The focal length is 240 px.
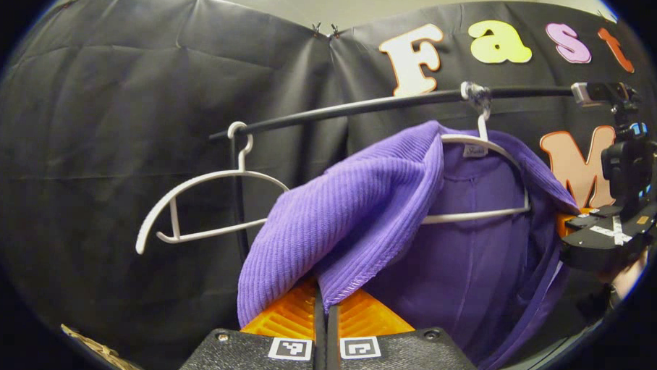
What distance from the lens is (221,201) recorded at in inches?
21.72

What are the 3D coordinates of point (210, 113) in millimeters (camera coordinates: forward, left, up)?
(525, 312, 209)

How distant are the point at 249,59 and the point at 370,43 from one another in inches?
22.26

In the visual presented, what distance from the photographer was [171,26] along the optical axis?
0.400 m

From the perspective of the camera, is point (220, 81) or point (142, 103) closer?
point (142, 103)

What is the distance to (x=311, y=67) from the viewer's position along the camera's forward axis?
84.6 cm

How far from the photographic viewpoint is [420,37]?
673 mm

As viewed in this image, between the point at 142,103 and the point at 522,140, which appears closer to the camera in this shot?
the point at 142,103

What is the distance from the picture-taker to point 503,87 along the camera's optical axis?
21.6 centimetres

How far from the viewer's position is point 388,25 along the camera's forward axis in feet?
2.559

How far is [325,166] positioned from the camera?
80.5cm

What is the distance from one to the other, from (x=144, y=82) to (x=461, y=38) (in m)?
1.023

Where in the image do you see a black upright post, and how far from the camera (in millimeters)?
[238, 194], 360 millimeters

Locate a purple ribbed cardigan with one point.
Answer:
(363, 209)

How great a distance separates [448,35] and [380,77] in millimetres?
352

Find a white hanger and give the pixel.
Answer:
(492, 146)

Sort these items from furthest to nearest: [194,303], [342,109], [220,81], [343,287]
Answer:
[220,81] > [194,303] > [342,109] > [343,287]

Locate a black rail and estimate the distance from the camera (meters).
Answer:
[370, 106], 0.281 meters

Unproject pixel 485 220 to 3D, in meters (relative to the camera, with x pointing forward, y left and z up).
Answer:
(0.223, -0.182, -0.050)

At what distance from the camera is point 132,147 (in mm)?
370

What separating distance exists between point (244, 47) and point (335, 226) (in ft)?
2.579
